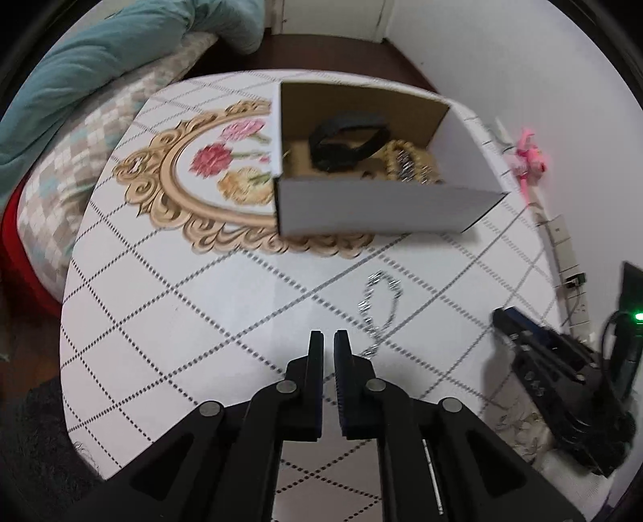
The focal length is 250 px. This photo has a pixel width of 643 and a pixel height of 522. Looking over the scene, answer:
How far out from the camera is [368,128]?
0.581ft

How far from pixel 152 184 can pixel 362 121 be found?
0.209 metres

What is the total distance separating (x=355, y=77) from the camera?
299 mm

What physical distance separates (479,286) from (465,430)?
0.194m

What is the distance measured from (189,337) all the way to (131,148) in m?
0.250

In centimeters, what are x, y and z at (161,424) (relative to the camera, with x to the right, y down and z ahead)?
(-12.3, 11.4, 13.0)

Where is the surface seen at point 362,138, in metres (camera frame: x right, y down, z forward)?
(0.041, -0.143, 0.233)

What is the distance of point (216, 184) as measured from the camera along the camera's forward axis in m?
0.201

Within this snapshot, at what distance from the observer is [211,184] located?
200mm

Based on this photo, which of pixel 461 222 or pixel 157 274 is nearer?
pixel 157 274

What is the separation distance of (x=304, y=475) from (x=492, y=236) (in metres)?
0.290

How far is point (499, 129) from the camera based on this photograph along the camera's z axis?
2.013 feet

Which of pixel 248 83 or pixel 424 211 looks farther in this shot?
pixel 248 83

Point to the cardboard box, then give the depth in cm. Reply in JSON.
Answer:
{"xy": [374, 205], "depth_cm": 16.0}

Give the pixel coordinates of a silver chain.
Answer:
(378, 309)

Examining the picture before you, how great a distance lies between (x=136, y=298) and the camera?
0.518 ft

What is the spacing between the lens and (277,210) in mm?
154

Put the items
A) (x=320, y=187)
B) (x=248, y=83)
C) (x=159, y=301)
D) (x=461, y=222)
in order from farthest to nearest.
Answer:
(x=248, y=83), (x=461, y=222), (x=159, y=301), (x=320, y=187)

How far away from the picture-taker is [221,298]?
169 mm
